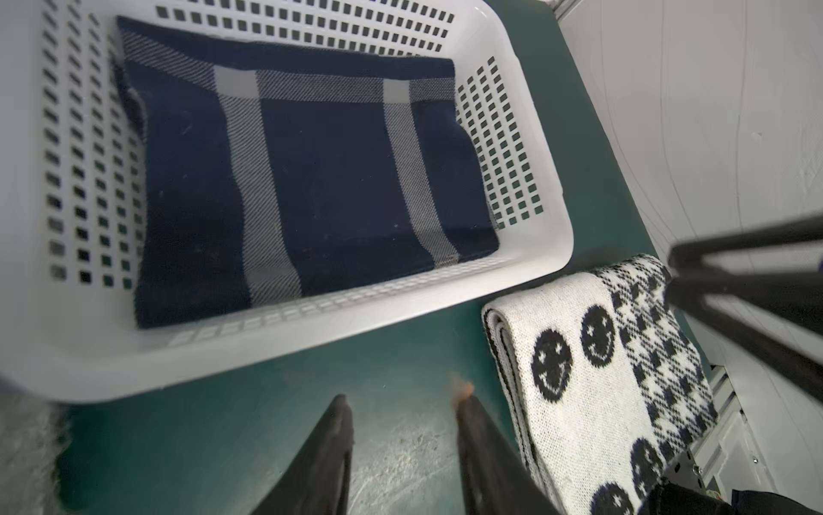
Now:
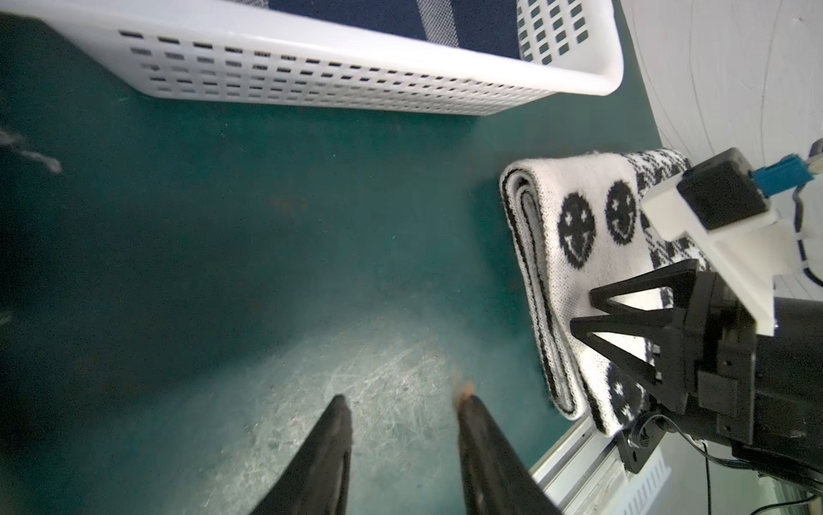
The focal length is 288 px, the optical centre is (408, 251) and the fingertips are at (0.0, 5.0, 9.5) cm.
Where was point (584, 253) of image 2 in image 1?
[562, 383]
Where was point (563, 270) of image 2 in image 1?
[540, 406]
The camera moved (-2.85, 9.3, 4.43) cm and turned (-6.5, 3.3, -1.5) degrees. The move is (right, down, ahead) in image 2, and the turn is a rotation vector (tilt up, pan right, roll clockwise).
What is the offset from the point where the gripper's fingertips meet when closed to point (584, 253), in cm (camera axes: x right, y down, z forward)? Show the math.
Same point in image 1: (562, 383)
Lens distortion: small, but non-square pixels can throw off triangulation
Estimated depth ≈ 26.5 cm
Right of the camera = (x − centre x) × depth / focal length = (584 − 408) × 26.5 / 288 = 16.2 cm
Down from the camera = (y − centre y) × depth / focal length = (253 − 251) × 26.5 / 288 = 0.2 cm
From the fingertips = (right, down, depth) − fingertips = (16.2, 0.2, 26.5) − (0.0, 5.0, 9.5) = (16.2, -4.8, 17.0) cm
Is that point where the fingertips would close? no
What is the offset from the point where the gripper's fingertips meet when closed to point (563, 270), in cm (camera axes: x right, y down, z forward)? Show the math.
Same point in image 1: (540, 406)
Lens distortion: small, but non-square pixels can throw off triangulation
Estimated depth ≈ 24.8 cm
Right of the camera = (x − centre x) × depth / focal length = (563 − 408) × 24.8 / 288 = 13.3 cm
Down from the camera = (y − centre y) × depth / focal length = (270 − 251) × 24.8 / 288 = 1.6 cm
From the fingertips = (right, down, depth) − fingertips = (13.3, 1.6, 24.8) − (0.0, 5.0, 9.5) = (13.3, -3.4, 15.3) cm
Is that point where the fingertips would close? no
